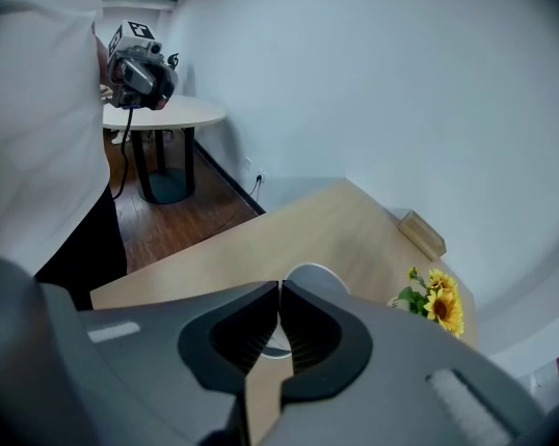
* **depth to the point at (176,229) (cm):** 112
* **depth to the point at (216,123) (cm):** 142
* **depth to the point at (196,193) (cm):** 143
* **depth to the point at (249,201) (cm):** 151
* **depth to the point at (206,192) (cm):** 147
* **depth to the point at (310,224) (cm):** 45
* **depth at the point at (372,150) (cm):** 64
